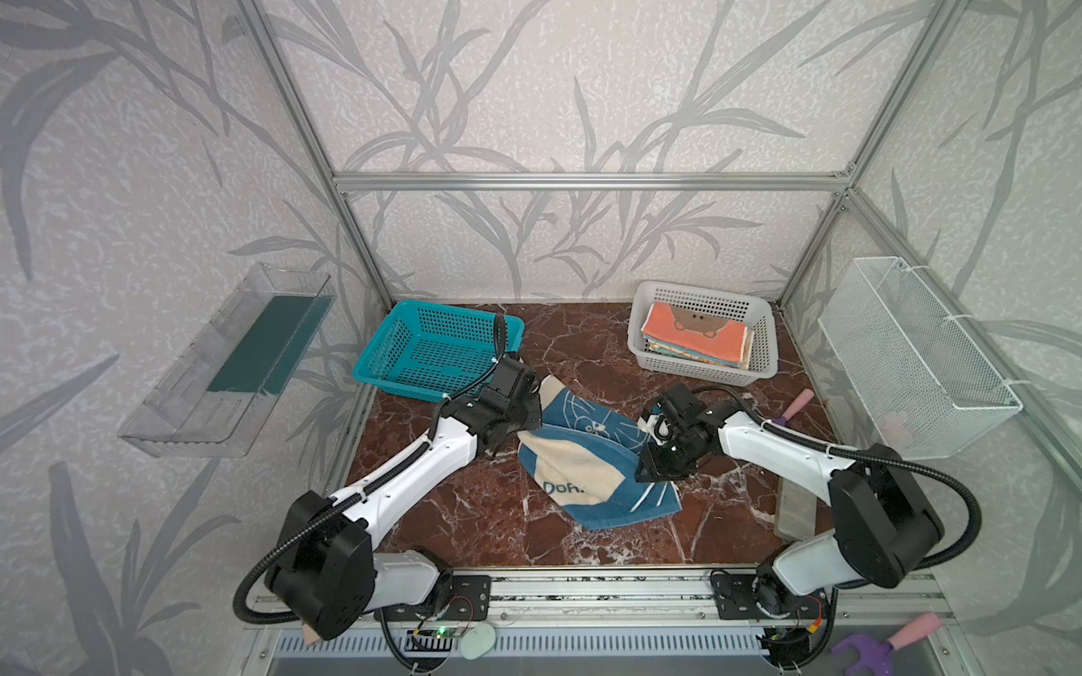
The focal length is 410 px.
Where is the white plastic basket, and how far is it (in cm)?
(727, 338), 109.4 cm
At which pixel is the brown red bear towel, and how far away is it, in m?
(712, 331), 1.107 m
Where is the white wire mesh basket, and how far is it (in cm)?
(910, 386), 80.7 cm
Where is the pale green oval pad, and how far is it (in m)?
(478, 639), 0.703 m
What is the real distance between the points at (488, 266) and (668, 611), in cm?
92.5
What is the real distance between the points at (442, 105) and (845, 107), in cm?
84.2
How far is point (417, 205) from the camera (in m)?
1.04
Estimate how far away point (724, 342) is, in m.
1.07
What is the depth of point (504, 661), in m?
0.70
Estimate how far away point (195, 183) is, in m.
0.64
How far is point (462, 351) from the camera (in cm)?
112.9
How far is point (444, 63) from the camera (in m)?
0.81
